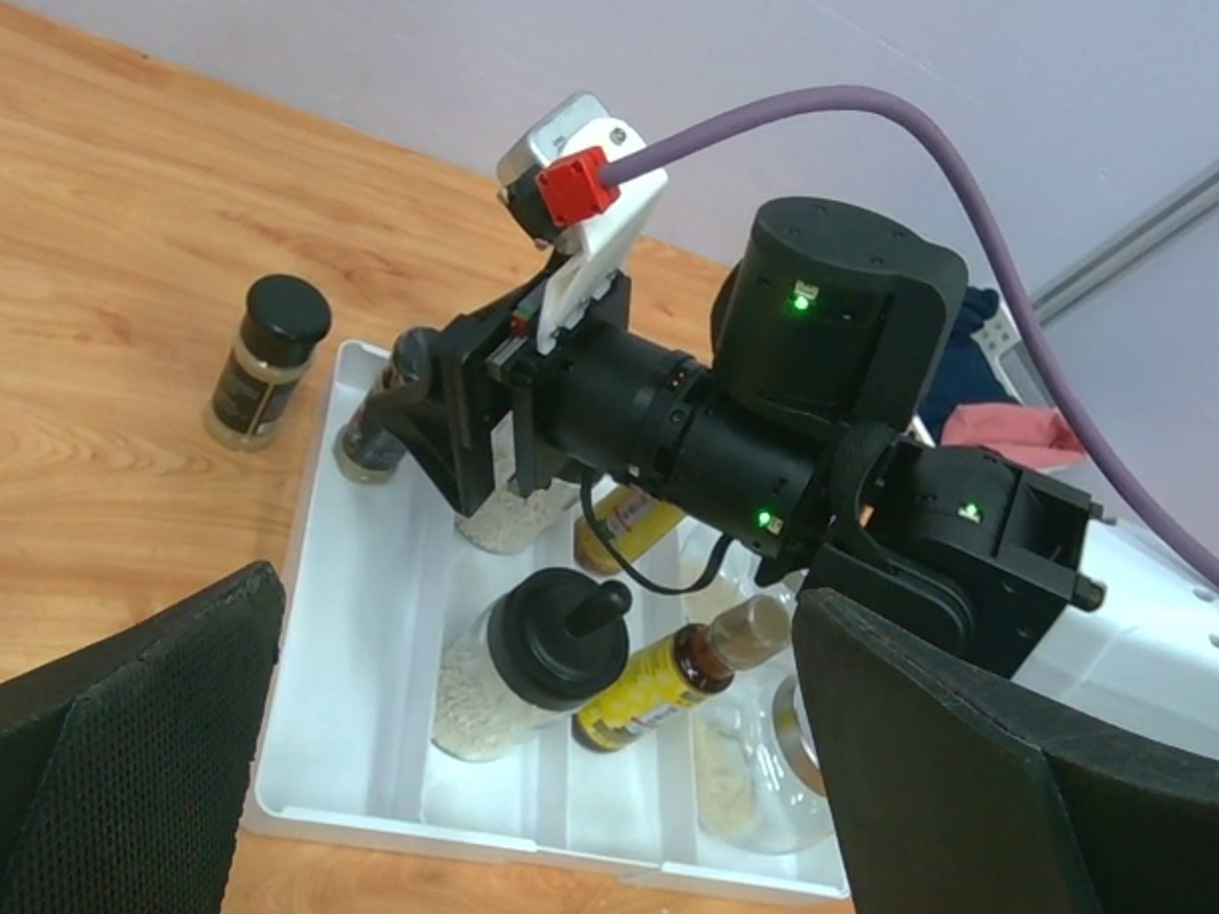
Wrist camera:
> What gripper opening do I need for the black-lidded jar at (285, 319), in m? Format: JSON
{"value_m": 0.035}
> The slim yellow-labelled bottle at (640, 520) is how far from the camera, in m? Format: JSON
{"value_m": 0.510}
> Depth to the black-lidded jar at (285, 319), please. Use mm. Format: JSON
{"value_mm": 405}
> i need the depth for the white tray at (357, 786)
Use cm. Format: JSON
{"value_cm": 42.1}
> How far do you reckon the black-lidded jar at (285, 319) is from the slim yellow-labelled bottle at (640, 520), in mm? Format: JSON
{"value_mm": 228}
